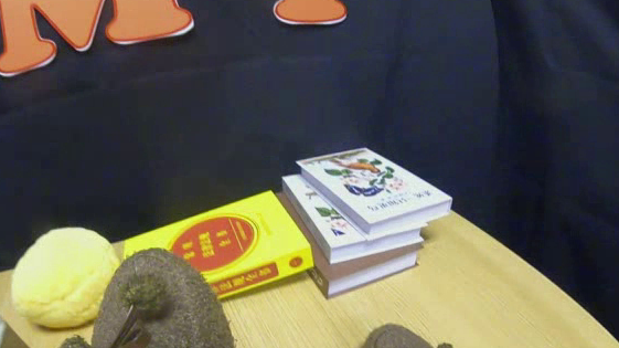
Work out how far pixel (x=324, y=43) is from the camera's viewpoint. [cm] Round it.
It's 72 centimetres away.

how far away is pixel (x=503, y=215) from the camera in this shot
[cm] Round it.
99 centimetres, roughly.

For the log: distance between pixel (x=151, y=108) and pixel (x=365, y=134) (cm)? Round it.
That's roughly 47 centimetres.

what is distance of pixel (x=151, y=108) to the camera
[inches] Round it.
About 24 inches from the camera.

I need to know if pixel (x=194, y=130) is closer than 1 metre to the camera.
Yes

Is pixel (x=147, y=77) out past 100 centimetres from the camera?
No

